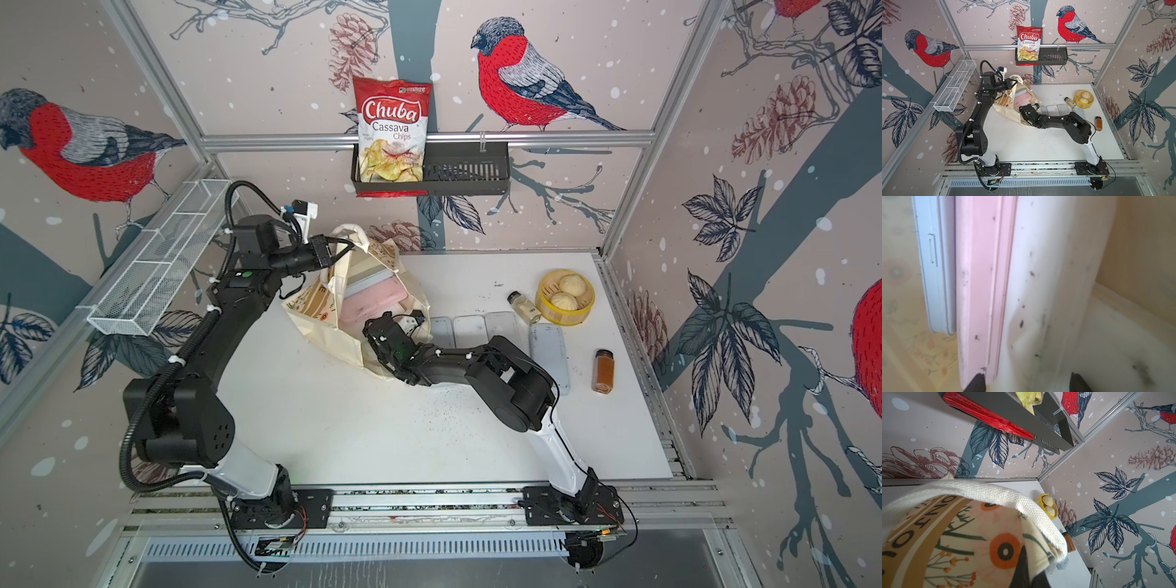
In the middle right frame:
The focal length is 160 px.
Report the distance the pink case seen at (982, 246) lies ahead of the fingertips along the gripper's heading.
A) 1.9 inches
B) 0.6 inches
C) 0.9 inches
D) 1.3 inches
D
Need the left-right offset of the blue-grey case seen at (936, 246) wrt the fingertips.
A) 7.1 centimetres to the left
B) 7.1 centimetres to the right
A
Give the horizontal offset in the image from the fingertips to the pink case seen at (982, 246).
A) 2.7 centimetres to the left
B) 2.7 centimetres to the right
A
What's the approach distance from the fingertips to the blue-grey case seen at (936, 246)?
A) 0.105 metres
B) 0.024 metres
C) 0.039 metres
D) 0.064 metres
D
